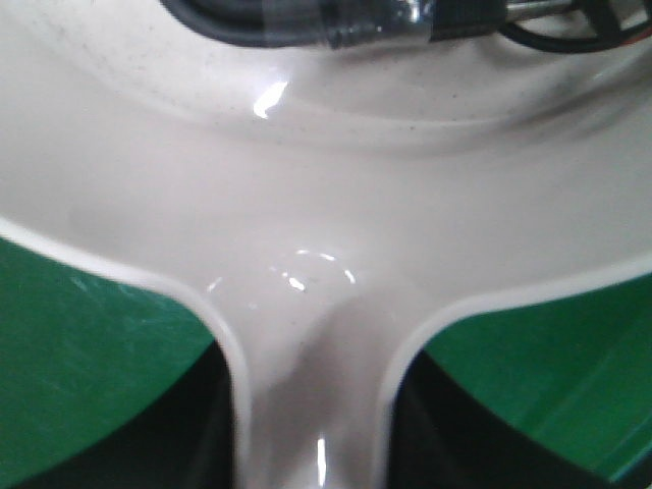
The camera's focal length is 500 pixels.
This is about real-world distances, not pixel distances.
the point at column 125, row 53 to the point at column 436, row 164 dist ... 8.4 cm
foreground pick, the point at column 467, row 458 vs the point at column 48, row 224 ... the point at column 467, row 458
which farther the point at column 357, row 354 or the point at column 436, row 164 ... the point at column 436, row 164
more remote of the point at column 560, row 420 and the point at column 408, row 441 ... the point at column 560, row 420
